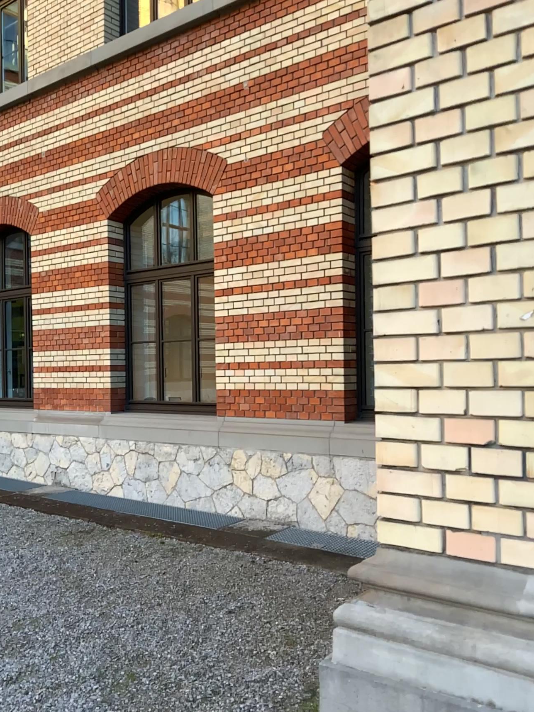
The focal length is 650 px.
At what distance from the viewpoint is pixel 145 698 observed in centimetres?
305

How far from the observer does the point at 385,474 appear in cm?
177

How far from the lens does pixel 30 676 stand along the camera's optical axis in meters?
3.29

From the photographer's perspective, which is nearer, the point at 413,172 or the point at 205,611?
the point at 413,172

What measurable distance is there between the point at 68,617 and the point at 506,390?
134 inches

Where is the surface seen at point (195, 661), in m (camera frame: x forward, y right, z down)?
(3.41, -0.37, 1.60)

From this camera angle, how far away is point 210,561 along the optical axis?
4.96 meters

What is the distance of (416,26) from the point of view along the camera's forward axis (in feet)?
5.56

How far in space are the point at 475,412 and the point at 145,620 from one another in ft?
9.93

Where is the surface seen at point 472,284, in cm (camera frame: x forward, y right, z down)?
(161, 50, -18)

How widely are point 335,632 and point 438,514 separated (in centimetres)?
43

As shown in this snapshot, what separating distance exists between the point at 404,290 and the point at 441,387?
27 cm

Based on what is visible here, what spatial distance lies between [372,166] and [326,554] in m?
3.64

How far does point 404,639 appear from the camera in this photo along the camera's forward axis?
63.4 inches

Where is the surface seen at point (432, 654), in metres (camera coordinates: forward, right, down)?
(1.57, 0.40, 0.72)

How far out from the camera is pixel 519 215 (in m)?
1.53

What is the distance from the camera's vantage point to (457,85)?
1623 mm

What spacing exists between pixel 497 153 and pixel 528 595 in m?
1.03

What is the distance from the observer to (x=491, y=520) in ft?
5.16
